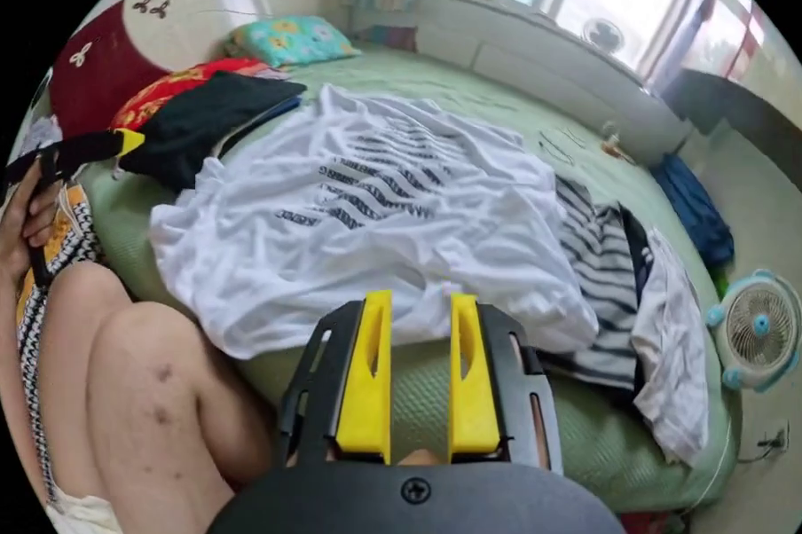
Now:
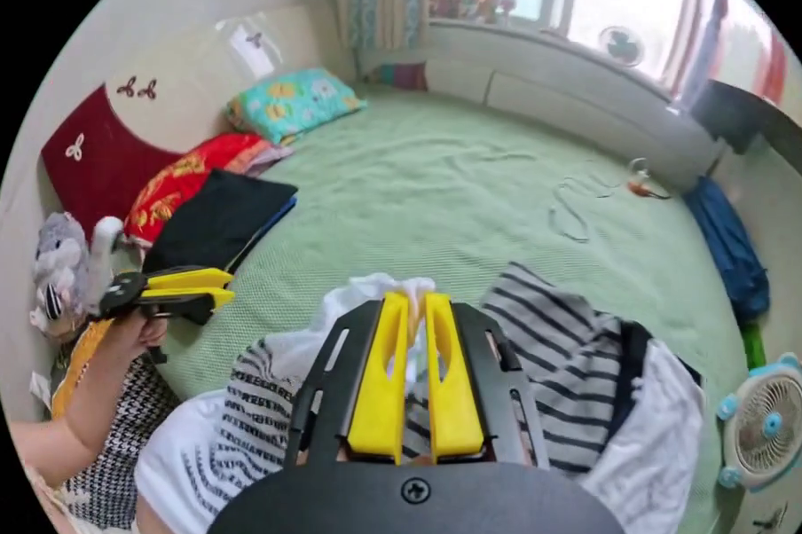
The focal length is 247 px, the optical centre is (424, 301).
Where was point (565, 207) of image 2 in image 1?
[551, 143]
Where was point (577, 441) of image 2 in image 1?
[611, 283]
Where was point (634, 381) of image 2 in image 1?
[643, 251]
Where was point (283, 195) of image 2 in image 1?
[289, 92]
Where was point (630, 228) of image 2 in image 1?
[606, 172]
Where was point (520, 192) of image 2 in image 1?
[511, 127]
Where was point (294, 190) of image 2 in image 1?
[301, 89]
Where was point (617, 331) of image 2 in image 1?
[619, 210]
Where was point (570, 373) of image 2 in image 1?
[588, 233]
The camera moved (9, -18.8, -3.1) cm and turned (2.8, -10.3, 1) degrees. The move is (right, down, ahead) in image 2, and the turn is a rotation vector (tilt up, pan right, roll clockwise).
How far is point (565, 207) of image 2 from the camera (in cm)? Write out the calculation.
Same point in image 1: (551, 143)
Lens distortion: too large to triangulate
Depth ≈ 55.7 cm
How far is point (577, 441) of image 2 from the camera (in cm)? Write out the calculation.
Same point in image 1: (611, 283)
Lens distortion: too large to triangulate
Depth ≈ 24.4 cm
